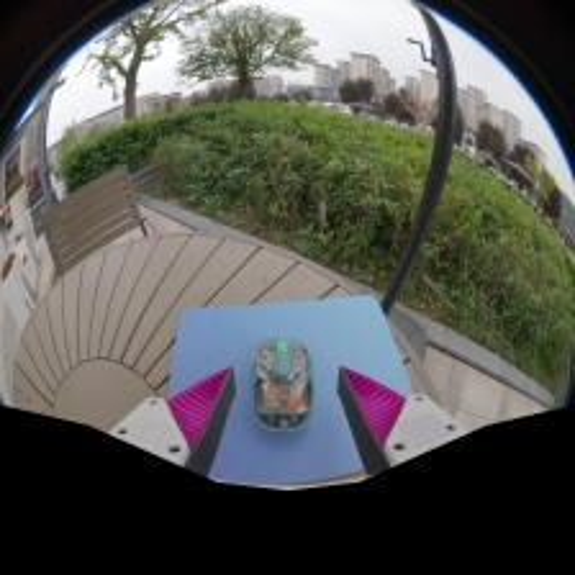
### From this vantage point, how far off is the spot at pixel (201, 240) in m? A rough figure will do. Answer in JSON.
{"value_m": 0.38}

### What's the z-distance of the spot at pixel (211, 347) from the camera in m? A rough figure will do. Answer in JSON.
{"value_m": 0.23}

### Figure out whether the spot at pixel (206, 214) or the spot at pixel (245, 299) is nearer the camera. Answer in JSON.
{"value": "spot at pixel (245, 299)"}

### So how far is the spot at pixel (206, 214) from the spot at pixel (242, 296) in m? A rough figure will do. Answer in JSON.
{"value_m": 1.90}

### Is the spot at pixel (242, 296) set back farther from the camera than the spot at pixel (188, 214)? Answer in JSON.
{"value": false}

